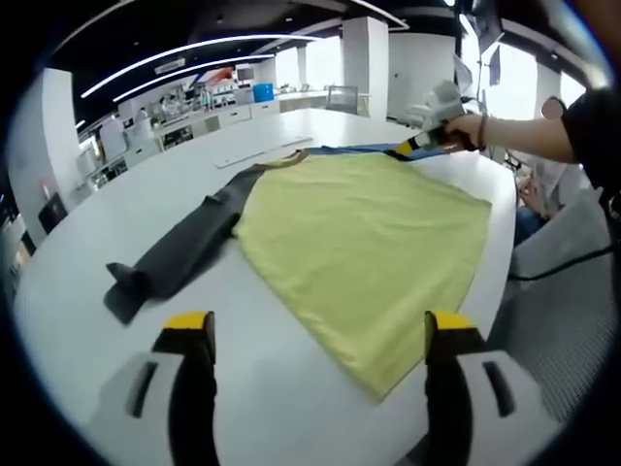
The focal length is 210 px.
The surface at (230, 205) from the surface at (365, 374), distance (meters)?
I'd say 0.298 meters.

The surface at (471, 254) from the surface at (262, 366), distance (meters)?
I'd say 0.268 meters.

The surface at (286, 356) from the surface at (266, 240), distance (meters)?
I'd say 0.153 meters.

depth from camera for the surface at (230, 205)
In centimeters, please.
31.0 centimeters, roughly.

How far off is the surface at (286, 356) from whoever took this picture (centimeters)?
Roughly 14.5 centimeters from the viewpoint.

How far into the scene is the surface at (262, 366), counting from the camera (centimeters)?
The surface at (262, 366) sits about 13.7 centimeters away.

